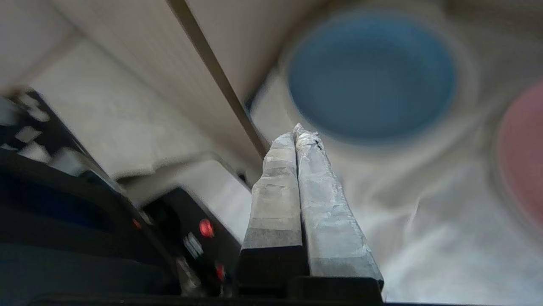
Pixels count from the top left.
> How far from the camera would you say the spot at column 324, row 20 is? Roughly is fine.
16 inches
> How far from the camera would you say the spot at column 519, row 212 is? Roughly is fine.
10 inches
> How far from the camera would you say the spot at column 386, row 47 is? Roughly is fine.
15 inches
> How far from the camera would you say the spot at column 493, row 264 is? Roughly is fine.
11 inches
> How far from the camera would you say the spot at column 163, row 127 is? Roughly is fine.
42 inches
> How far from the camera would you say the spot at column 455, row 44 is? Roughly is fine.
14 inches
